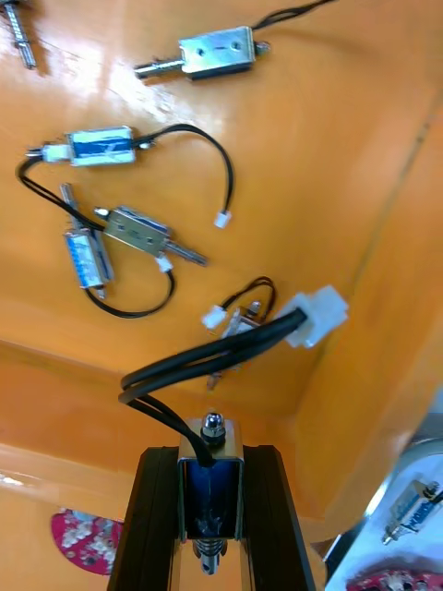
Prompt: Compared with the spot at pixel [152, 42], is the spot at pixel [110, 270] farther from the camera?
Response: yes

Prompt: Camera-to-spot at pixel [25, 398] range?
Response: I'd estimate 18.4 cm.

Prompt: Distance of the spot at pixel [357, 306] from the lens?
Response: I'd say 19.1 cm.

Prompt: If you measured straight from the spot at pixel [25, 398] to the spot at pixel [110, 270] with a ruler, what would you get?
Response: Roughly 7.8 cm.

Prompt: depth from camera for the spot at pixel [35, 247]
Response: 19.4 cm from the camera.

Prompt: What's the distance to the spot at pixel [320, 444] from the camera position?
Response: Estimated at 18.8 cm.

